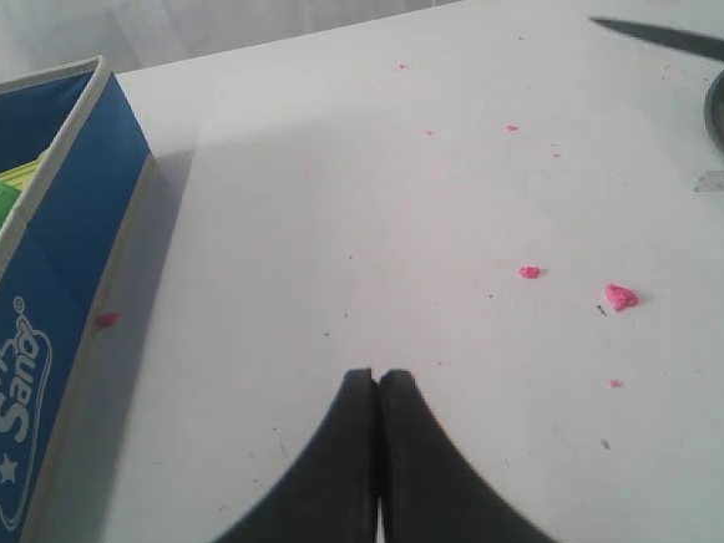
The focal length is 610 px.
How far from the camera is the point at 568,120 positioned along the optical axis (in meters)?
0.423

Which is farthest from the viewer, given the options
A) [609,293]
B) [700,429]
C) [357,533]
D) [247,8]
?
[247,8]

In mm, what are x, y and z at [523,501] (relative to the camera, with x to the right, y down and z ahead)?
(59, 83, 226)

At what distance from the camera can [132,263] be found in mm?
380

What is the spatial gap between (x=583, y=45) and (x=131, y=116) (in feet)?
1.213

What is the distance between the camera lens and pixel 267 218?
392 mm

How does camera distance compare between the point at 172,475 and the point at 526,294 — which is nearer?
the point at 172,475

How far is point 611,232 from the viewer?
32.8 cm

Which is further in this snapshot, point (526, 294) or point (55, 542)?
point (526, 294)

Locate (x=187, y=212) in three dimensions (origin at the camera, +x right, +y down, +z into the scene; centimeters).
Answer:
(-11.8, -4.0, 41.5)

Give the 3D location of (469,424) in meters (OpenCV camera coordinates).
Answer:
(0.044, 0.062, 0.253)

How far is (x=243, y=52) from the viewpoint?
64.0 centimetres

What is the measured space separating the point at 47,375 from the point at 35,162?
267 millimetres

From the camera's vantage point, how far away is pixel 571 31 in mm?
540

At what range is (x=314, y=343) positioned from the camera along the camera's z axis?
0.302 m

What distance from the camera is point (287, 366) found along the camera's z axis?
29.4 cm

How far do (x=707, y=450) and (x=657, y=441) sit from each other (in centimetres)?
1.7

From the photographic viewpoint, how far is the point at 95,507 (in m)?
0.256

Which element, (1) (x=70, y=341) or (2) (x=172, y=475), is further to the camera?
(1) (x=70, y=341)

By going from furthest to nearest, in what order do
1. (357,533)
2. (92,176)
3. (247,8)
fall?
(247,8) → (92,176) → (357,533)

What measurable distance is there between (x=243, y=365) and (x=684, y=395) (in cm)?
19.3

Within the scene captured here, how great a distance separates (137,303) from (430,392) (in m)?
0.180

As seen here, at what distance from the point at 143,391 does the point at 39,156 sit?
0.935 feet
